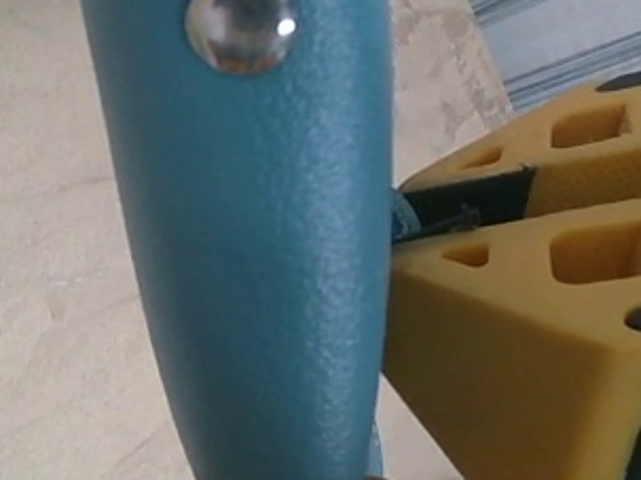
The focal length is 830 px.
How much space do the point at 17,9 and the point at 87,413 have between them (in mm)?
142

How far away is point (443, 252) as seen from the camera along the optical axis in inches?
3.81

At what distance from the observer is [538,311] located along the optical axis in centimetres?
8.1

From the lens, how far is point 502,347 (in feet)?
0.28

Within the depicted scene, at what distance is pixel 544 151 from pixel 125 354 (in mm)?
210

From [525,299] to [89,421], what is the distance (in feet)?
0.71

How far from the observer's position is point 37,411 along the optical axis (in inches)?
10.02

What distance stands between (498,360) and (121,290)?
0.737ft

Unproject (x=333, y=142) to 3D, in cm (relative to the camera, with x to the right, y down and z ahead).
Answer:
(0.1, -0.6, 5.4)

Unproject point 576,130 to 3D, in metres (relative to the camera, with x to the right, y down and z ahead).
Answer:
(0.035, -0.015, 0.115)

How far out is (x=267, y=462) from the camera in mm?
61

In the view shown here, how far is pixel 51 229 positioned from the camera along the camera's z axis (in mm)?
274

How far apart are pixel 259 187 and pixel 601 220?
5.1 centimetres

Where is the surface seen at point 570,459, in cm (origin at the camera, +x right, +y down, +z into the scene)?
(2.4, 2.1, 8.2)

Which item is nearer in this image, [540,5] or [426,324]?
[426,324]

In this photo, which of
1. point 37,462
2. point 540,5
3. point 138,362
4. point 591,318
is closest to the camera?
point 591,318

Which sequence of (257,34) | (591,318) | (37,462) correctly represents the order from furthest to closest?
(37,462)
(591,318)
(257,34)

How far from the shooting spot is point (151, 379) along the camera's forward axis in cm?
29.4

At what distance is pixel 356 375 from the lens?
61mm

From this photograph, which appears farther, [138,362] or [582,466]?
[138,362]

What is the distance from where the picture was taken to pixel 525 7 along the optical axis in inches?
25.98

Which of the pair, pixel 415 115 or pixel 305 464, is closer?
pixel 305 464
